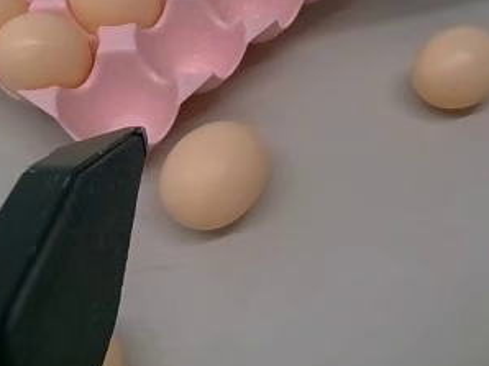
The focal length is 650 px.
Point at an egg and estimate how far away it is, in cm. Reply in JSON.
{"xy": [217, 171], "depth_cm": 23.6}
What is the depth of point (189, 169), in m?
0.23
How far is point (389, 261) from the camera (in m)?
0.25
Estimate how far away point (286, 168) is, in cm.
27.7
